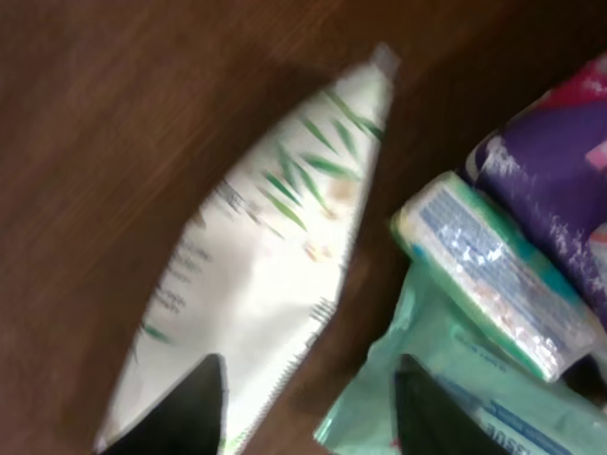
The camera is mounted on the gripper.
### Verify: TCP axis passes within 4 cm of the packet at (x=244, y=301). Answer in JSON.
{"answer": true}

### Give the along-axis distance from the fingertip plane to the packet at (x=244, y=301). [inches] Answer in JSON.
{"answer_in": 2.0}

